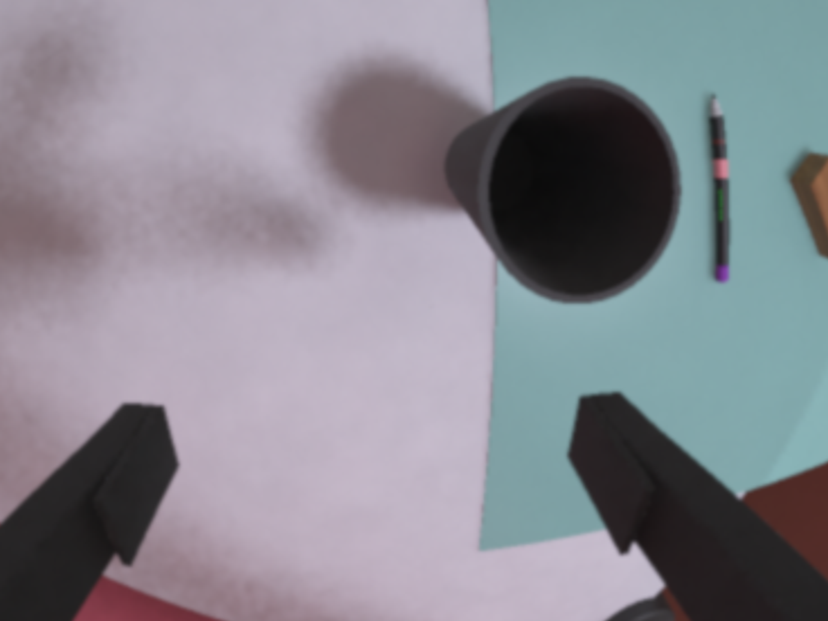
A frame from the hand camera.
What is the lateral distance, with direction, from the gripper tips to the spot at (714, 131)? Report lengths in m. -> For the spot at (714, 131): 0.206 m right.
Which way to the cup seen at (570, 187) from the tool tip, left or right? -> Right, I think.
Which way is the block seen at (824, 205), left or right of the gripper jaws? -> The answer is right.
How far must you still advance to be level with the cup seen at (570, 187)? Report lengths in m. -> 0.116 m more.
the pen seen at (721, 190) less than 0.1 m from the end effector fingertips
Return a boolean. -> False
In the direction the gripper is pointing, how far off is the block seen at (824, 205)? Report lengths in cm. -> About 14.3 cm.
